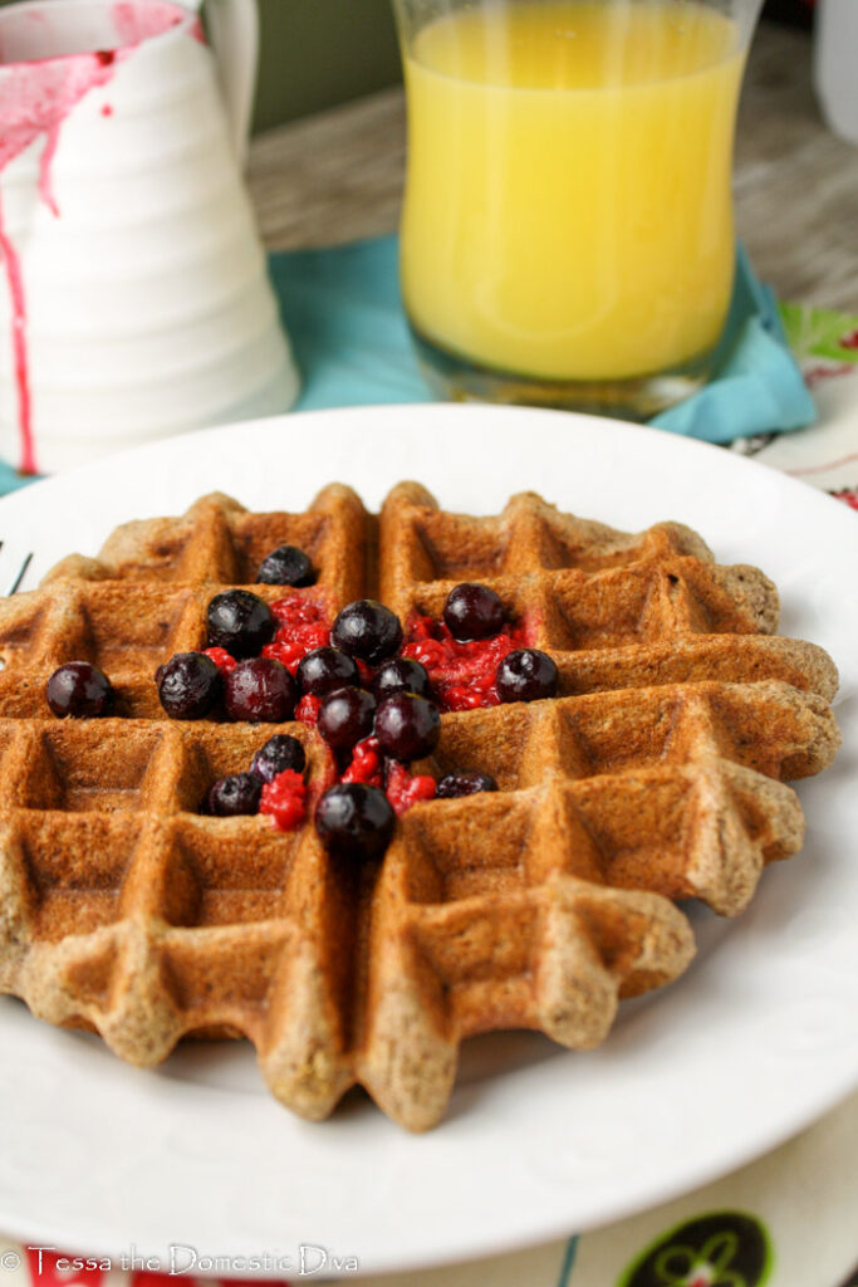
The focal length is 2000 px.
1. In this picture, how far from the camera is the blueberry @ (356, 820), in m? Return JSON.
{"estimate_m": 0.322}
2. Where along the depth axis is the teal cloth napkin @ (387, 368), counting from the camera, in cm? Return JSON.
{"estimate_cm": 53.4}
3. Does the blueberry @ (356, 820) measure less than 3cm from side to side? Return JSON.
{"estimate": true}
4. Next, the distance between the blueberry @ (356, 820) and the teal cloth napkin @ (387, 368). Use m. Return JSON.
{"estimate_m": 0.235}
